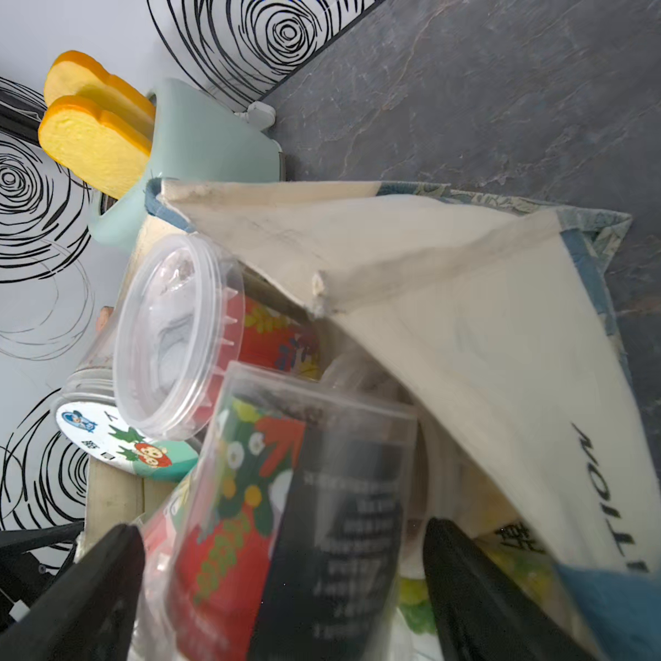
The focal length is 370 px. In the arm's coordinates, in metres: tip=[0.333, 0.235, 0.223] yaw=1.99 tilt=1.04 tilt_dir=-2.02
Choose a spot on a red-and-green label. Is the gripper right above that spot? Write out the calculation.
Red-and-green label: at (281, 503)
Going straight down, the gripper lands at: (285, 540)
Offset right in the picture ≈ 0.014 m
Offset up in the picture ≈ 0.011 m
Picture right, in the arm's axes = (cos(yaw), sin(yaw)) = (cos(1.99), sin(1.99)) = (-0.407, 0.913)
Picture up, in the arm's axes = (-sin(yaw), cos(yaw)) = (-0.913, -0.407)
Move = offset right * picture right + offset up * picture up = 0.014 * (-0.407, 0.913) + 0.011 * (-0.913, -0.407) = (-0.016, 0.008) m
Target = tip + move = (0.333, 0.235) + (-0.016, 0.008) = (0.317, 0.243) m
Distance to move = sqrt((-0.016)^2 + 0.008^2) = 0.018 m
Lined up (within 0.02 m)? 0.018 < 0.02, so yes
